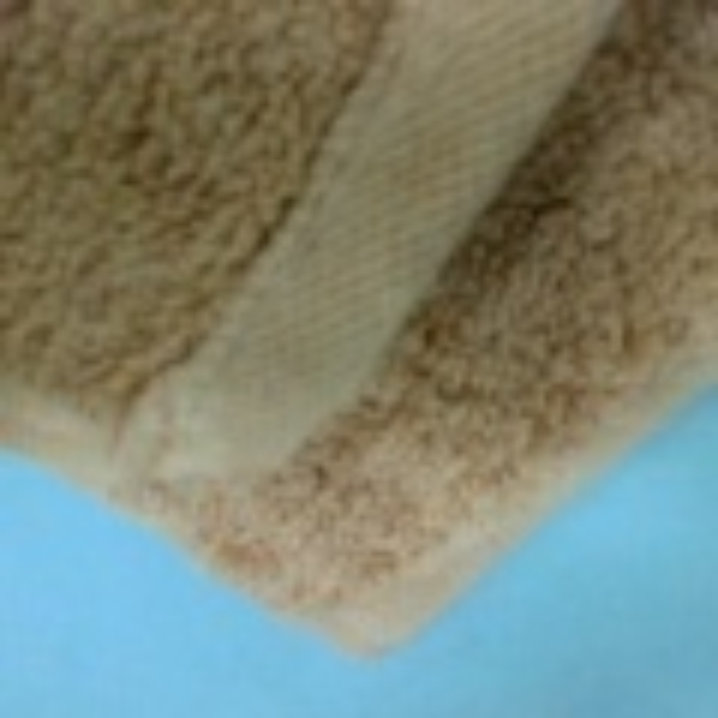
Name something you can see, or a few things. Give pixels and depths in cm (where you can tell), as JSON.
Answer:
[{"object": "towel", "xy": [493, 403], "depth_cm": 9.6}, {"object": "smooth woven band", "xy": [361, 284]}]

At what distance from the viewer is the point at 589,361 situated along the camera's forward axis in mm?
93

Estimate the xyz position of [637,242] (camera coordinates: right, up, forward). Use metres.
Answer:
(0.024, 0.014, 0.087)

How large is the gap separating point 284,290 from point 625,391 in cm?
3.7

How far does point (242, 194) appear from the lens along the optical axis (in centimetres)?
8.0

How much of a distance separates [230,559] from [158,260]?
0.144 feet

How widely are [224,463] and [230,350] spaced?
0.014m

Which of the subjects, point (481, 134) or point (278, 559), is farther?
point (278, 559)

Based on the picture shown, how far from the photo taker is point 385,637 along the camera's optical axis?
12.4 centimetres

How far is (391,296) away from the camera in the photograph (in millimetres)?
85

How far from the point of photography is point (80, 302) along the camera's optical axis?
0.277ft

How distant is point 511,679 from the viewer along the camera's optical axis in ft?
0.437

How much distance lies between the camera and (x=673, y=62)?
81 millimetres

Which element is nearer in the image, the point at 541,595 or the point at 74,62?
the point at 74,62

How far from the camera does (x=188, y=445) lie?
0.090 metres

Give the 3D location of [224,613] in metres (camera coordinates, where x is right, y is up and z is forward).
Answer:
(-0.024, -0.032, 0.131)
